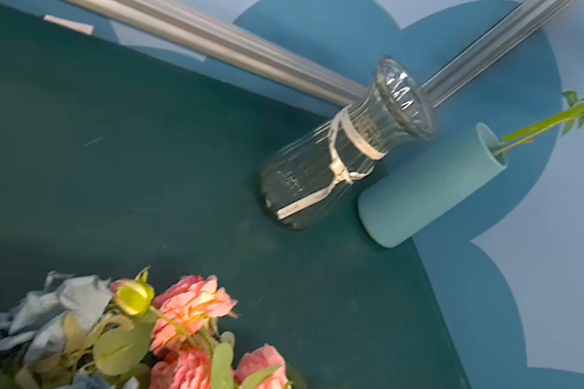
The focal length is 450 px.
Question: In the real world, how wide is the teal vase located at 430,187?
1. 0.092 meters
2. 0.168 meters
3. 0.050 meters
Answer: 1

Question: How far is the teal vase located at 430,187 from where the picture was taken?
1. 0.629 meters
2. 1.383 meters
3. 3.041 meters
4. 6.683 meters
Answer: 1

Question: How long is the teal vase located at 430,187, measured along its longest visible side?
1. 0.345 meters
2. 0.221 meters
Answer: 2

